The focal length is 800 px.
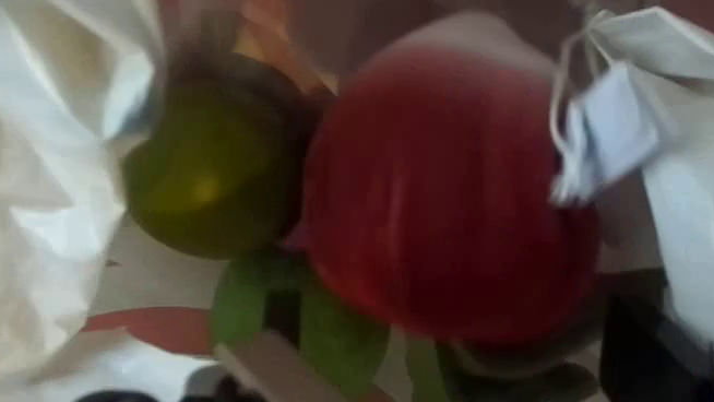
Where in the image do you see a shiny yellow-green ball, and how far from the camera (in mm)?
[207,169], 169 mm

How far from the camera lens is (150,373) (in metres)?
0.201

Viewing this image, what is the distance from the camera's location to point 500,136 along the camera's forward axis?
14.2 cm

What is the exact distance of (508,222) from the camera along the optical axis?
0.141 metres

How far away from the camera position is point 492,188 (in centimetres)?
14.1

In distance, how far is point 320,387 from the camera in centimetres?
11.3

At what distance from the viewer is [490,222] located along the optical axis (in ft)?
0.462

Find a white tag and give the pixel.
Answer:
(610,137)

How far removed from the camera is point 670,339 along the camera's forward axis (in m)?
0.147
